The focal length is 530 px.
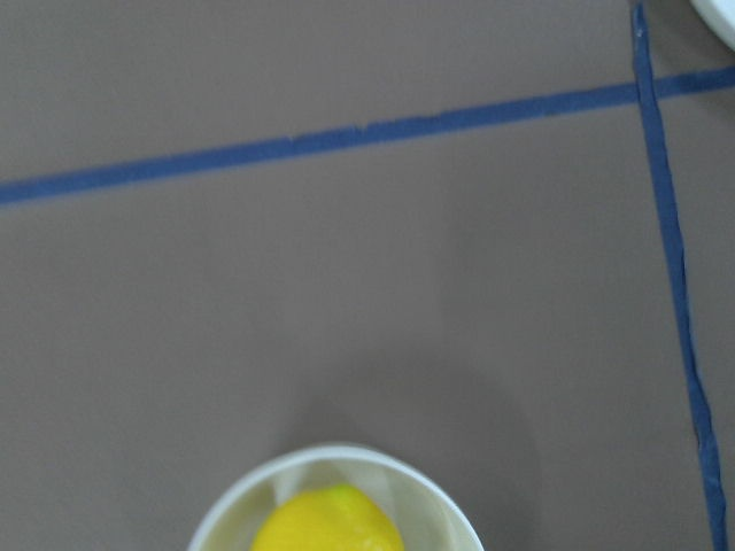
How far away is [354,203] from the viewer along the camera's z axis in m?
0.244

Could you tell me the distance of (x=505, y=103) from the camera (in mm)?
246

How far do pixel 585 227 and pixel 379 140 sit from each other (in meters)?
0.103

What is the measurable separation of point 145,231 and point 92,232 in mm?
24

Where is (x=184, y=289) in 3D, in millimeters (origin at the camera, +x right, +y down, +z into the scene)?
(-83, 5, 242)

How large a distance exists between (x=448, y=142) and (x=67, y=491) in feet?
0.771

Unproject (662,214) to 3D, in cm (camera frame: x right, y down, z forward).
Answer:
(13.6, -3.0, 24.7)

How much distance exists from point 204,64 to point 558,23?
6.44 inches

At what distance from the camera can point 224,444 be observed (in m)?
0.242

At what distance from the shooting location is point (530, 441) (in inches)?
9.62

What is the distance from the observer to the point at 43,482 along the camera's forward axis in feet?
0.789

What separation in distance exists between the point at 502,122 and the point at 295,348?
0.461 ft

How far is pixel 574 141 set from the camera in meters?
0.246

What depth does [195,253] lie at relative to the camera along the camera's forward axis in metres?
0.243

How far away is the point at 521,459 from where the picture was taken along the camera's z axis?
244 mm

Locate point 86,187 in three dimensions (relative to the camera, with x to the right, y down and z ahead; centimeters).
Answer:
(-12.7, -4.1, 24.2)

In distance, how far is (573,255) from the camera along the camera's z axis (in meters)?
0.246
